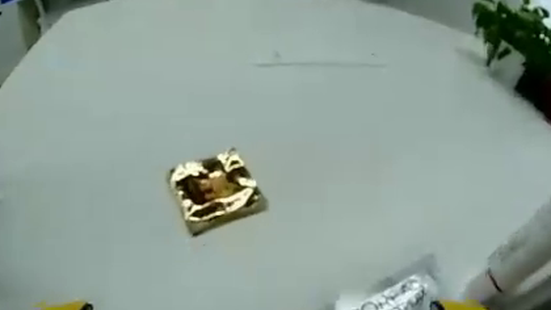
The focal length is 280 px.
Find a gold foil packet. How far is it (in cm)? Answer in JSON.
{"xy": [217, 191], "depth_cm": 21.8}
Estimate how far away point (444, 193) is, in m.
0.245
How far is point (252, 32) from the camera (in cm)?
46.3
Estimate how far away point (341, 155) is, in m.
0.263
